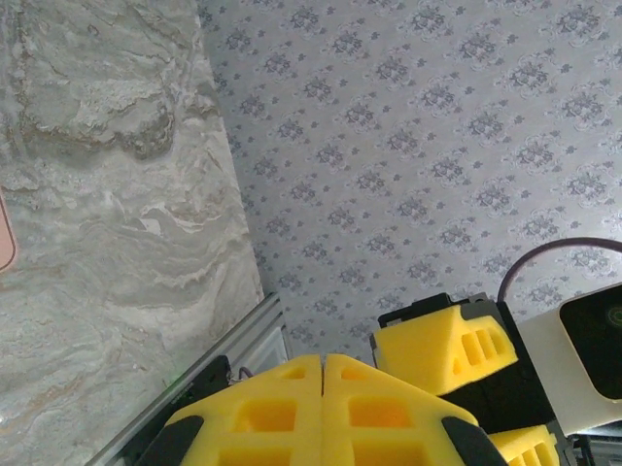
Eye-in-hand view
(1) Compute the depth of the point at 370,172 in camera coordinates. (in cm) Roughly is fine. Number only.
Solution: 67
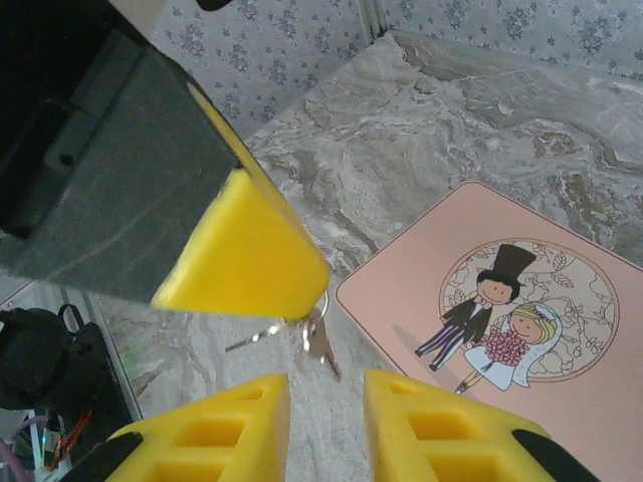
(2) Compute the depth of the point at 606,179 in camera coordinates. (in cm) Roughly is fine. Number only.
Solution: 42
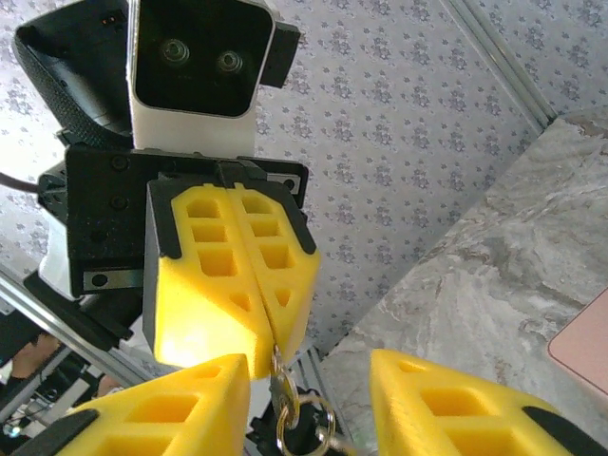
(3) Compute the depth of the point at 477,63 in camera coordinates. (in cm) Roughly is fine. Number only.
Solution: 80
